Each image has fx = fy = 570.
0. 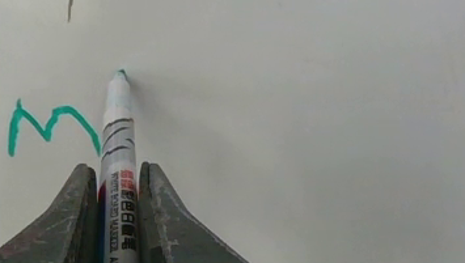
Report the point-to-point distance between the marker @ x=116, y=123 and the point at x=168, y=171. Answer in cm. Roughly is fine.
About 6 centimeters, straight-line.

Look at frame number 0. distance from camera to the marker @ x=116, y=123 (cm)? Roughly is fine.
Estimated at 16 centimeters.

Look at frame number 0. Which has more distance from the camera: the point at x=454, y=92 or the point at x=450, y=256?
The point at x=450, y=256, by depth.

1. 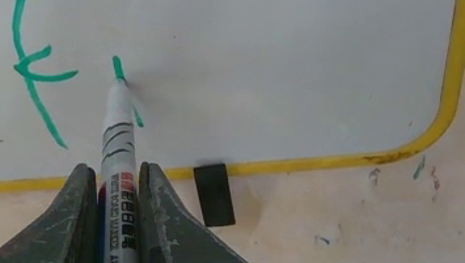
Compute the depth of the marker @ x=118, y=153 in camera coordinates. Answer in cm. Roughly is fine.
Estimated at 15 centimeters.

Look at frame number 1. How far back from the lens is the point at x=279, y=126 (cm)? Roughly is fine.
Around 22 centimeters.

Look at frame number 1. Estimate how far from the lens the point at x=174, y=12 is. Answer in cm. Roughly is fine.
It's about 19 centimeters away.

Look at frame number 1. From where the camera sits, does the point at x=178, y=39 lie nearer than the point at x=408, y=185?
Yes

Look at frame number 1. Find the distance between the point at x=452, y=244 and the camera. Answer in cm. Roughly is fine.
I'd estimate 25 centimeters.

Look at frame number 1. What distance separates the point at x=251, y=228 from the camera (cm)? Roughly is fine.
Close to 26 centimeters.

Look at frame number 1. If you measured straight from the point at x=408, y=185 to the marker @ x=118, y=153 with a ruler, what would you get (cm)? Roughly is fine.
My estimate is 15 centimeters.

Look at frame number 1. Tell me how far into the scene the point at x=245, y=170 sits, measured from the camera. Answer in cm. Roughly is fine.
Roughly 23 centimeters.

